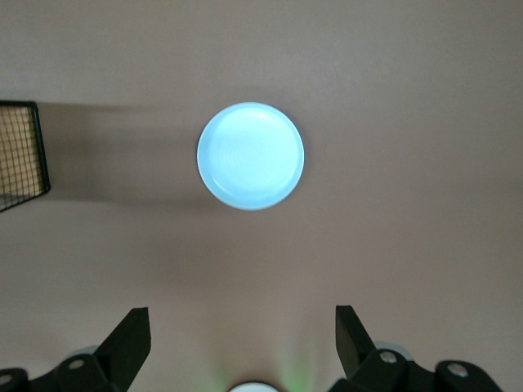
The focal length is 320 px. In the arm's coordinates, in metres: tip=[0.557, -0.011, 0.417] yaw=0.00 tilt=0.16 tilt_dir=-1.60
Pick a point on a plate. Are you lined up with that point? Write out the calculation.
Plate: pixel (251, 155)
Where the gripper would land: (256, 167)
Error right in the image ≈ -0.009 m
Error up in the image ≈ 0.020 m
Image right, in the arm's axes = (cos(yaw), sin(yaw)) = (cos(0.00), sin(0.00)) = (1.000, 0.000)
Image up, in the arm's axes = (-sin(yaw), cos(yaw)) = (0.000, 1.000)
Move = error right × image right + error up × image up = -0.009 × (1.000, 0.000) + 0.020 × (0.000, 1.000) = (-0.009, 0.020) m
Goal = tip + move = (0.557, -0.011) + (-0.009, 0.020) = (0.548, 0.009) m
Distance to move = √((-0.009)² + 0.020²) = 0.022 m
Lined up (within 0.02 m)? 0.022 ≥ 0.02, so no
